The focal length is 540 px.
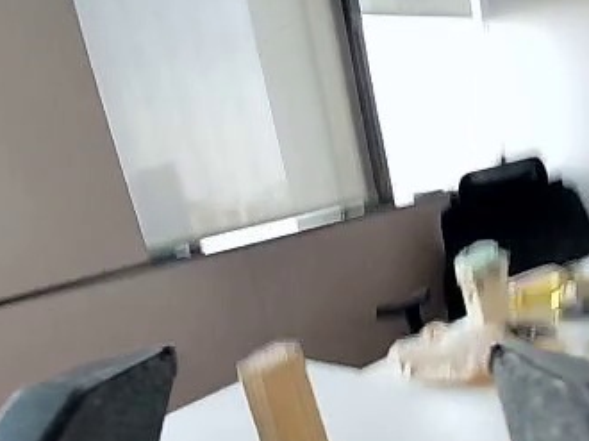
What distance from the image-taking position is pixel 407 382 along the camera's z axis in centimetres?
74.6

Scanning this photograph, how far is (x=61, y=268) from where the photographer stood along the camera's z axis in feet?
4.216

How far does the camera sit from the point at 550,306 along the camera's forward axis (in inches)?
33.90

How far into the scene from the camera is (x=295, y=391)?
21.7 centimetres

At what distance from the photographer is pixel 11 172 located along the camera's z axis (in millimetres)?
1261

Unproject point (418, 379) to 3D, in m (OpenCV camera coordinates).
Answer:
(0.174, 0.222, 0.730)

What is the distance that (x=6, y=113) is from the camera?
1271 millimetres

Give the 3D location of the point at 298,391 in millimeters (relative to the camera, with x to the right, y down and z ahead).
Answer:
(1, 71, 218)

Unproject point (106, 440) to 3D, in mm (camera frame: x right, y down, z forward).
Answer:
(-27, 31, 75)

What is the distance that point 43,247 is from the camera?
1275mm

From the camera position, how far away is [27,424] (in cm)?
6.9

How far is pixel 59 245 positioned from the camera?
1.288 metres
